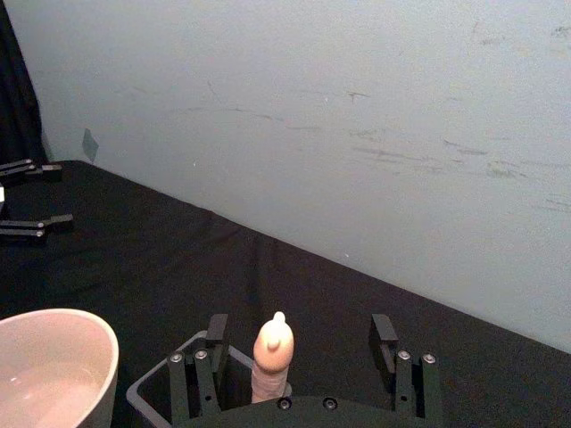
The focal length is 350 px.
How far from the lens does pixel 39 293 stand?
403 mm

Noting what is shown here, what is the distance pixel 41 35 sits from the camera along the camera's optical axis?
0.709m

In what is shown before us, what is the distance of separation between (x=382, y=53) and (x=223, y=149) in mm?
269

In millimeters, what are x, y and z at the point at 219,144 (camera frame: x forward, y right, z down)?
(532, -97, -106)

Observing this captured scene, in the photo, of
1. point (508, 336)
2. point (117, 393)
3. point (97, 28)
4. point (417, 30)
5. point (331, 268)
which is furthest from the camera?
point (97, 28)

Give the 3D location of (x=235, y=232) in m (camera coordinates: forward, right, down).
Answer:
(0.534, -0.073, 0.027)

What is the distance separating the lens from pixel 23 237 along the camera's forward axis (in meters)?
0.311

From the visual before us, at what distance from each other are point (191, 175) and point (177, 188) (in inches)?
2.19

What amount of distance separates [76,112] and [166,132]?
11.65 inches

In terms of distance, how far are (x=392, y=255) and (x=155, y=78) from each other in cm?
45.2

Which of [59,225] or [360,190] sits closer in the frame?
[59,225]

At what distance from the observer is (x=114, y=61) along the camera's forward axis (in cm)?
60.6

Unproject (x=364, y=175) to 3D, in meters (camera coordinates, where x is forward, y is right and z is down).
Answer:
(0.411, 0.095, -0.046)

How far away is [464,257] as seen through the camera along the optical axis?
37.6 centimetres

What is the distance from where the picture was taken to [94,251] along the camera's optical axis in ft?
1.576

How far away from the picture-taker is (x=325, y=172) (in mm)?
440

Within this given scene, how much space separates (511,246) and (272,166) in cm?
29.6

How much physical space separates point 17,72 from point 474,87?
0.925 meters

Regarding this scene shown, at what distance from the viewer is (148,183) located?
0.682 meters

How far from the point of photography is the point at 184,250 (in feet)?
1.599

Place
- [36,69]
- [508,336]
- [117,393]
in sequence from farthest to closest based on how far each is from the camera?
[36,69] > [508,336] > [117,393]

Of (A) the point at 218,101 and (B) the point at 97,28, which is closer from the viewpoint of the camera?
(A) the point at 218,101

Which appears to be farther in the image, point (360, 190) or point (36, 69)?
point (36, 69)
